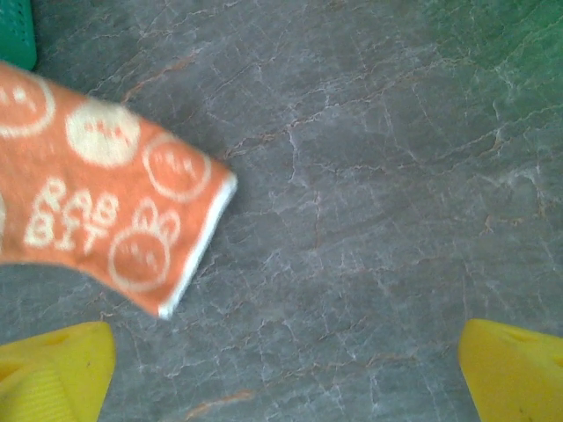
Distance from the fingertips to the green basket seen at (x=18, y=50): 37.3 cm.
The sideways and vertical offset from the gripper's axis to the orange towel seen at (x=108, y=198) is 12.9 cm left and 3.0 cm down.
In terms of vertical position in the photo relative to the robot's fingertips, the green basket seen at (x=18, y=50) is further up.
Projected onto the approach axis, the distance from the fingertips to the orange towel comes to 15.8 cm.
